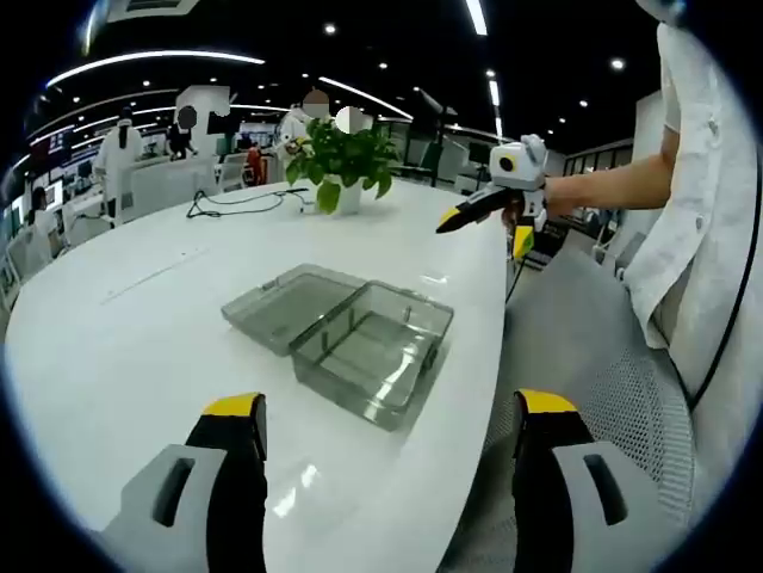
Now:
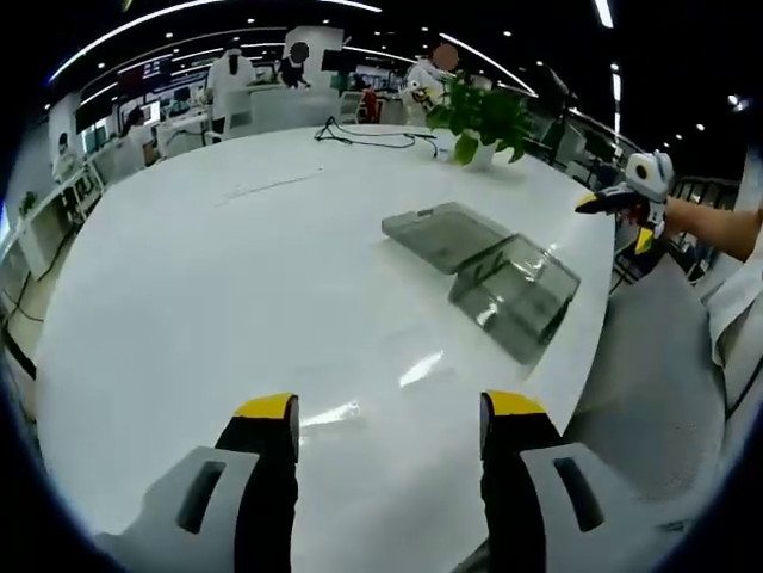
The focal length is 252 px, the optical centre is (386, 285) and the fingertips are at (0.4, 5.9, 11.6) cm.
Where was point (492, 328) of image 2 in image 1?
[351, 401]
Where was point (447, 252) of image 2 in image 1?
[284, 329]
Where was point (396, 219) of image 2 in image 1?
[238, 301]
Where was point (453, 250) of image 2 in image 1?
[294, 323]
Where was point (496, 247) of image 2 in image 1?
[342, 307]
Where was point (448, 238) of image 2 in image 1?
[295, 308]
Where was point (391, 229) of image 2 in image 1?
[233, 315]
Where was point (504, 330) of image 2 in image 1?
[366, 398]
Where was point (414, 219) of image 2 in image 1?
[257, 296]
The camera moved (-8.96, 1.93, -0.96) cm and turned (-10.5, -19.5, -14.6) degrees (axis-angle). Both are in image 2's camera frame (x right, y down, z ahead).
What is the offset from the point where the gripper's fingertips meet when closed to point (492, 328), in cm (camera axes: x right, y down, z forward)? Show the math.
In image 1: (351, 401)
Lens distortion: too large to triangulate
Depth ≈ 23.7 cm
Right of the camera ≈ 10.8 cm
Down from the camera ≈ 4.4 cm
From the fingertips = (right, down, depth) - fingertips = (10.8, 4.4, 23.7) - (0.4, 5.9, 11.6) = (10.4, -1.5, 12.1) cm
Between the fingers? no
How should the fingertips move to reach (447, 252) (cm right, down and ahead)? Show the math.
In image 1: (284, 329)
Lens distortion: too large to triangulate
Depth ≈ 28.7 cm
Right of the camera ≈ 7.2 cm
Down from the camera ≈ -3.9 cm
From the fingertips = (right, down, depth) - fingertips = (7.2, -3.9, 28.7) - (0.4, 5.9, 11.6) = (6.8, -9.8, 17.1) cm
Between the fingers? no
